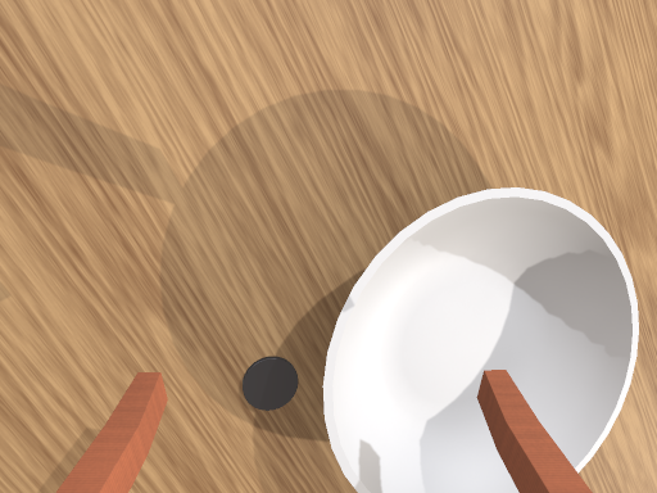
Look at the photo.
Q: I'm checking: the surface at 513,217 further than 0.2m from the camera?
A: No
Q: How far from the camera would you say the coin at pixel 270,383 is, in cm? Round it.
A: The coin at pixel 270,383 sits about 16cm away.
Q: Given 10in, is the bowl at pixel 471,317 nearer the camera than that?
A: Yes
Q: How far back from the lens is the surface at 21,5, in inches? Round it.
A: It's about 5in away.
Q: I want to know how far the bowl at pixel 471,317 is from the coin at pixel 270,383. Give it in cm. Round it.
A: They're about 8cm apart.
